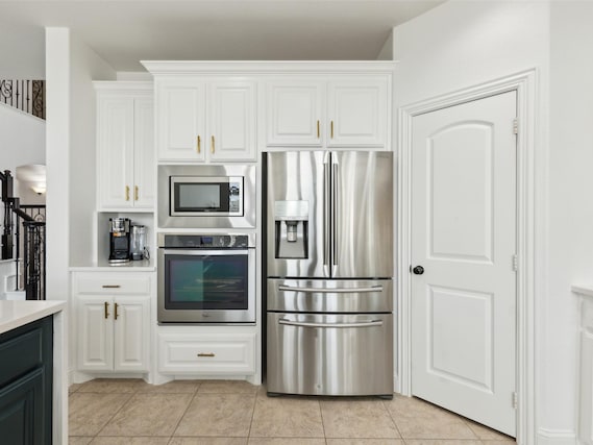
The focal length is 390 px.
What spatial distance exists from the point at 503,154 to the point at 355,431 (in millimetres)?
1893

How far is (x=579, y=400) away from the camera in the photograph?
7.00 feet

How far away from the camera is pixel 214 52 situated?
347 cm

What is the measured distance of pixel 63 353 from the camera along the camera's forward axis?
1.51 m

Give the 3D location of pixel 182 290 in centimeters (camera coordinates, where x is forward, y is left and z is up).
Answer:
(290, 86, -51)

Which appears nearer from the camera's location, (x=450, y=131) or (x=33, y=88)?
(x=450, y=131)

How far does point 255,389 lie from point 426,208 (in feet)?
6.02

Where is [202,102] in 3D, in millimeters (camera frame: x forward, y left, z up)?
(2950, 721, 920)

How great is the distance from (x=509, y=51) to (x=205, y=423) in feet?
9.58

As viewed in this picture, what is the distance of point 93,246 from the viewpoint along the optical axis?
329cm

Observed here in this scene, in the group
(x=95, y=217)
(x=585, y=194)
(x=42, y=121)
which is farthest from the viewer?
(x=42, y=121)

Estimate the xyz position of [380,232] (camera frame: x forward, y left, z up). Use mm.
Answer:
(2743, -591, -73)

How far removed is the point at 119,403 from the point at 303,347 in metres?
1.35

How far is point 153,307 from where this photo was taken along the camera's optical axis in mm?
2952

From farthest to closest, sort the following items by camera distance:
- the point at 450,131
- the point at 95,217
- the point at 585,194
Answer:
the point at 95,217
the point at 450,131
the point at 585,194

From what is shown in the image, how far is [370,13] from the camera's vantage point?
2.81 m

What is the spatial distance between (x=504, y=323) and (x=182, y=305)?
7.13 feet

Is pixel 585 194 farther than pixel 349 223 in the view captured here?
No

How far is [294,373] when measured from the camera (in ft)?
8.90

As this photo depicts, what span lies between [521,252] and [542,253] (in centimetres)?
10

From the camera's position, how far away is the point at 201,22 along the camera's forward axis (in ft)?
9.61

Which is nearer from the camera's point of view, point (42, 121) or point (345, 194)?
point (345, 194)

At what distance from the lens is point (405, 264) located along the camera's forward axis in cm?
285
